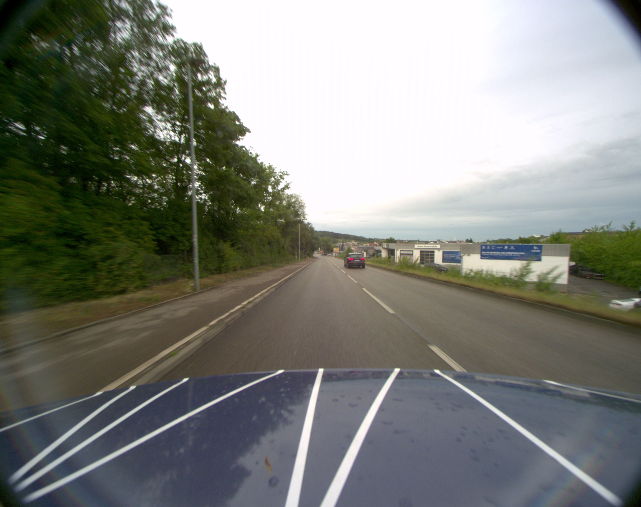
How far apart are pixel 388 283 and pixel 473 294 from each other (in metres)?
4.26

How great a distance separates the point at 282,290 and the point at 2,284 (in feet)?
24.8

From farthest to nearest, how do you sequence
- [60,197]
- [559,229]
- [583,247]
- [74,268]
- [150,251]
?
[559,229] → [583,247] → [150,251] → [60,197] → [74,268]

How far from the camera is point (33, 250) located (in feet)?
16.6

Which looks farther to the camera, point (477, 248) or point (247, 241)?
point (477, 248)

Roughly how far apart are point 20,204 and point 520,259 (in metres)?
39.2

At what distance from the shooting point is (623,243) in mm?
32374

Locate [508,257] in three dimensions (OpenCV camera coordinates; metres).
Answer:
(23.91, 0.25, 28.88)

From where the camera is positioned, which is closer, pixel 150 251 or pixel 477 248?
pixel 150 251

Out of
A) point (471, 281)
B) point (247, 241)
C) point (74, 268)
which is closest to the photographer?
point (74, 268)

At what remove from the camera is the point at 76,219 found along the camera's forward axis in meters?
6.24

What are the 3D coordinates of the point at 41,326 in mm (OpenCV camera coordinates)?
(-5487, 1382, 4409)

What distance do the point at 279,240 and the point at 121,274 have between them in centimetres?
2354

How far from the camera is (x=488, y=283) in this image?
9.02 metres

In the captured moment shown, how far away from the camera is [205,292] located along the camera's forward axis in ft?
28.7

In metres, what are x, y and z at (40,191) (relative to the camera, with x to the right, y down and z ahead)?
(-7.00, -1.60, 5.59)

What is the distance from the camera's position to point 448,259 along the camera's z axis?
4811 centimetres

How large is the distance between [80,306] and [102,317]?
162 centimetres

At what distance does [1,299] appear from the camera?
4.27 metres

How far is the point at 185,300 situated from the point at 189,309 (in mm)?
1268

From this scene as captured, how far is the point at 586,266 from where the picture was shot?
41728 mm

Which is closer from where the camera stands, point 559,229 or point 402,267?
point 402,267

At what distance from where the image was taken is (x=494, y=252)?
2968 centimetres
